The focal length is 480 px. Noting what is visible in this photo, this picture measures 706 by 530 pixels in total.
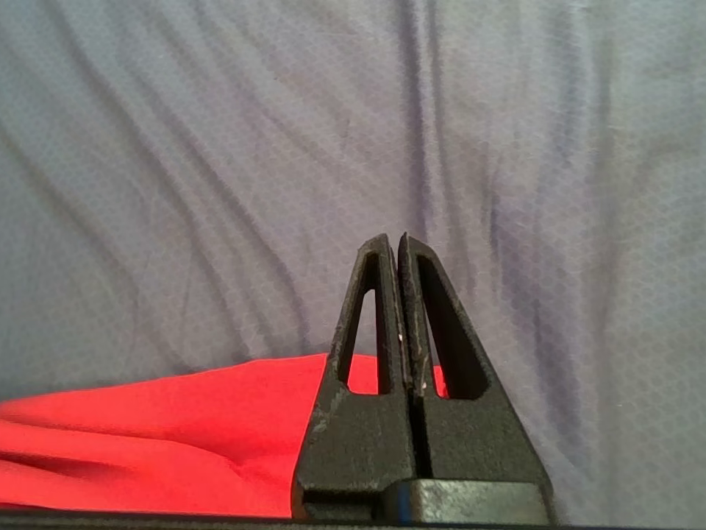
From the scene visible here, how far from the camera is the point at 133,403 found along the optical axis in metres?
0.268

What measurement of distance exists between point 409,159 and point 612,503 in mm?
223

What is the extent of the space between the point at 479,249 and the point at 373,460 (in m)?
0.228

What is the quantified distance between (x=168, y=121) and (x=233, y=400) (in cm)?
20.1

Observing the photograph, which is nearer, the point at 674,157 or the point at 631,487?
the point at 631,487

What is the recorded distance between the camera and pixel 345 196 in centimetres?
30.7

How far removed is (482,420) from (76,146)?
35.4 centimetres

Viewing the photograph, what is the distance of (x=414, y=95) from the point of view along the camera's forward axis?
32.3 cm

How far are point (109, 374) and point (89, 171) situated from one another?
5.63 inches

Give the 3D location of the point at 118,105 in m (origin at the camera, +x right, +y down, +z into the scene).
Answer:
(-0.170, -0.115, 0.342)

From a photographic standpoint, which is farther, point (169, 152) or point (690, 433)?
point (169, 152)

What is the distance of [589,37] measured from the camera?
1.074 ft

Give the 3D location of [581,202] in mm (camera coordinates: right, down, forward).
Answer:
(134, -37, 278)

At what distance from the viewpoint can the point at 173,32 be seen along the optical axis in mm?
359

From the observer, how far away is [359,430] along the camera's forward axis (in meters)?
0.077

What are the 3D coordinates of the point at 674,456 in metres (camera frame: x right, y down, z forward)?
(0.166, 0.099, 0.244)

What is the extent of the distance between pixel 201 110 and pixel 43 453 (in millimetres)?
236

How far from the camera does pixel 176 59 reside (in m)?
0.351

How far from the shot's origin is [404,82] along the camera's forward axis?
328 millimetres

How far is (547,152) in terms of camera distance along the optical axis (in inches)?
11.68
